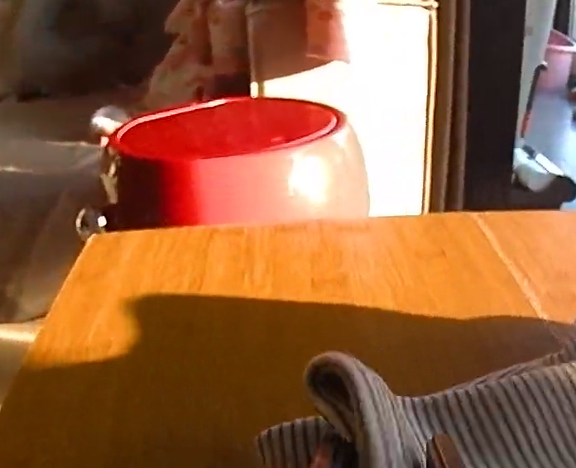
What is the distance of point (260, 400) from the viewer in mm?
258

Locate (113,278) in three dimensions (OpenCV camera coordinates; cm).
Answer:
(-10.6, 2.5, 36.5)

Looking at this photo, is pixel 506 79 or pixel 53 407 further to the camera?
pixel 506 79

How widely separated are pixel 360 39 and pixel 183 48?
0.271m

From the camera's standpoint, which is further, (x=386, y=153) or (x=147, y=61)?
(x=147, y=61)

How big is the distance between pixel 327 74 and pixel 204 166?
0.342 meters

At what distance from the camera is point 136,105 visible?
926mm

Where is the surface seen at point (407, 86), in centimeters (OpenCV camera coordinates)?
(15.1, -19.4, 78.2)

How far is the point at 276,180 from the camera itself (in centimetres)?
48.0

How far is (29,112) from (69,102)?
0.083 m

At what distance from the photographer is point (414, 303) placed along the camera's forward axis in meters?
0.320

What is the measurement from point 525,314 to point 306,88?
1.714ft

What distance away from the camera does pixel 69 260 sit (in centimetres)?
81.9

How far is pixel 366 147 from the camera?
0.796m

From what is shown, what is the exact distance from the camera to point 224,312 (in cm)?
32.2

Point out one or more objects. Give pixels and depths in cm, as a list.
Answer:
- red round container (223,159): 46.5 cm
- wooden table (298,284): 34.5 cm

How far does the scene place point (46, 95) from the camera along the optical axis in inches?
48.13

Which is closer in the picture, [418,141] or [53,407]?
[53,407]
